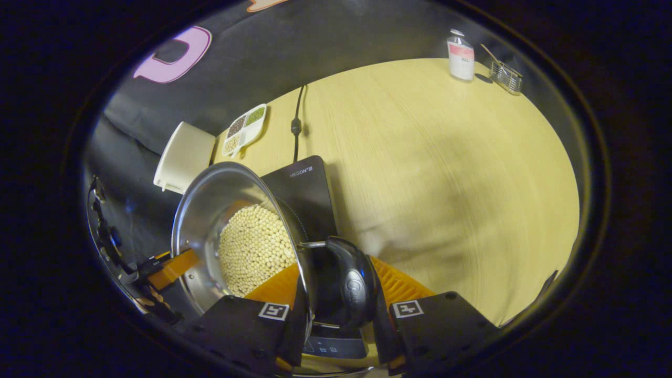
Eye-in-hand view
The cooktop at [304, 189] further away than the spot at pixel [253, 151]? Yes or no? No
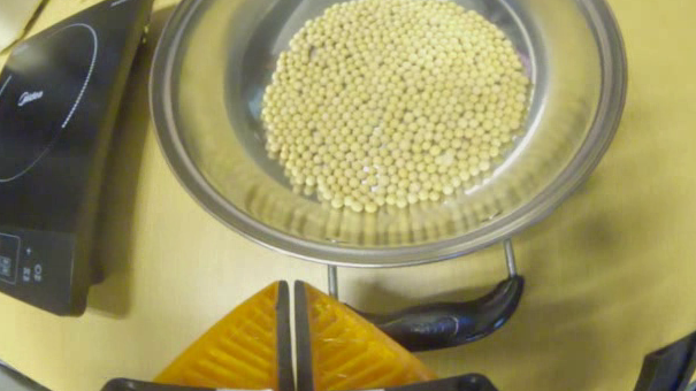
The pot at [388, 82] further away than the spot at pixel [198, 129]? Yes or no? Yes
